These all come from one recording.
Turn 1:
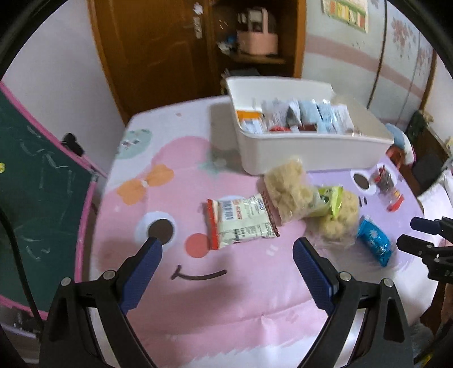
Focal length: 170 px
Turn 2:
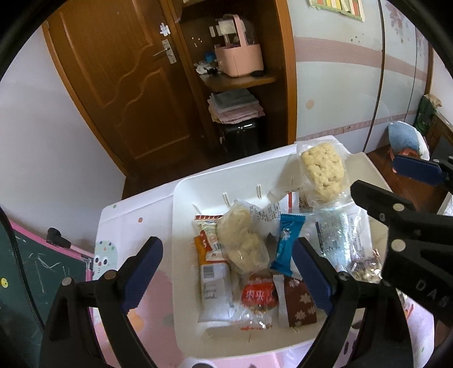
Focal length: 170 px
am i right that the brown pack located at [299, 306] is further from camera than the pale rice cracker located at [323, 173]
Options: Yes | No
No

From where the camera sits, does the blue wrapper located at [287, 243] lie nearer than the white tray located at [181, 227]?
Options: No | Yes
Yes

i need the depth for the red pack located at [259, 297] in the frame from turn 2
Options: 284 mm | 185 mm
185 mm

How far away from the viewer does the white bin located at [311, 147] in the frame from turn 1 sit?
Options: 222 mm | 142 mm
222 mm

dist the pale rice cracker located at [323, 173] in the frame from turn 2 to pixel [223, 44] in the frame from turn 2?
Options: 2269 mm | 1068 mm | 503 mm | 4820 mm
1068 mm

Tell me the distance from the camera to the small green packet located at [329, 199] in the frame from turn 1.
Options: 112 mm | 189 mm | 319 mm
189 mm

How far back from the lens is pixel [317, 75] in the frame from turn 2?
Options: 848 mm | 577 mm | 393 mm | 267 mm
577 mm

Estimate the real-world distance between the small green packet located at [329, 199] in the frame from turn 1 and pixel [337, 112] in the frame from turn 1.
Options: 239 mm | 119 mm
239 mm

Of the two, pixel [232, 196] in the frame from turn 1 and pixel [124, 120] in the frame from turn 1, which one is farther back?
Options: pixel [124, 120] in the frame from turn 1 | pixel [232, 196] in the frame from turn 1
pixel [124, 120] in the frame from turn 1

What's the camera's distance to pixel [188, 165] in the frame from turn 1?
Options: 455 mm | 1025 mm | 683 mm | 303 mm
303 mm

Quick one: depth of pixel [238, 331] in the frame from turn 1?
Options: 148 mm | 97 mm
148 mm

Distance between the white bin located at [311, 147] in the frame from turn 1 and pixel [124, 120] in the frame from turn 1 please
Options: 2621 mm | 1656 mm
1656 mm

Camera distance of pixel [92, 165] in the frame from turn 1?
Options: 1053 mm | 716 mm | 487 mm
487 mm

